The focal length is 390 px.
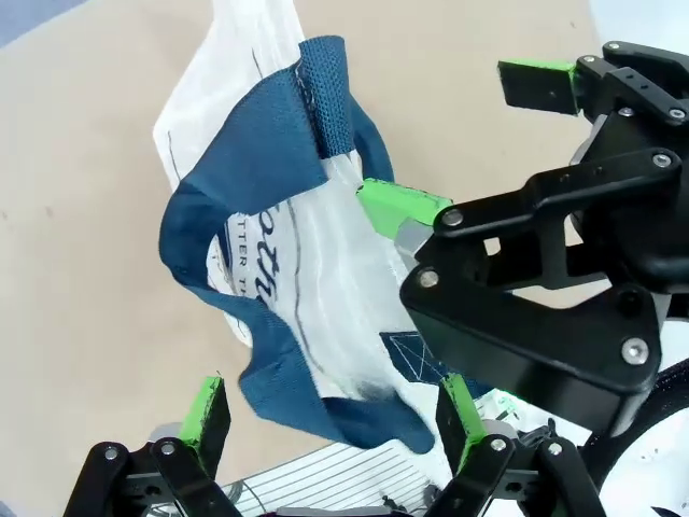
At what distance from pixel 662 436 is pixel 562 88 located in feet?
2.390

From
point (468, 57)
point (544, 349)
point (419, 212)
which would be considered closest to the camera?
point (544, 349)

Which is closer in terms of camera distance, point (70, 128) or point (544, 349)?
point (544, 349)

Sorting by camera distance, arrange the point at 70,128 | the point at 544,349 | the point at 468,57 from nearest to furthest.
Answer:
the point at 544,349 → the point at 70,128 → the point at 468,57

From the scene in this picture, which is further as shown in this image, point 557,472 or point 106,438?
point 106,438

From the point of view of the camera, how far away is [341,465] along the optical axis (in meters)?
0.681

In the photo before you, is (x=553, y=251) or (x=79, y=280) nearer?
(x=553, y=251)

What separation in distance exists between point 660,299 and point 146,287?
40.6cm

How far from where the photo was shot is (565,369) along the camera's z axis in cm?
6.7

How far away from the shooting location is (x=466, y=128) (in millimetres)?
432

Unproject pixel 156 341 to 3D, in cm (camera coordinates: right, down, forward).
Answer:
(-21.2, 6.9, 38.1)

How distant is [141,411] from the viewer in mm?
395

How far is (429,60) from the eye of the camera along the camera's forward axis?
39.0 cm

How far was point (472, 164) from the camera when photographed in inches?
17.66

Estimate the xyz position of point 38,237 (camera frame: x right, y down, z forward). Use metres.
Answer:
(-0.320, -0.042, 0.304)

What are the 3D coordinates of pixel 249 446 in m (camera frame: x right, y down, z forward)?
(-0.132, 0.216, 0.457)

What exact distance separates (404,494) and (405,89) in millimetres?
797

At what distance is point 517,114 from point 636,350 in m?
0.480

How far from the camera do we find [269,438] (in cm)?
46.4

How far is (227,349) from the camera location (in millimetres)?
413

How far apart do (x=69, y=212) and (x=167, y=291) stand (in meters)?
0.133

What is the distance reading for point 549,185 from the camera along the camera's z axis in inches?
3.38

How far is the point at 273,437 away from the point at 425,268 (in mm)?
441
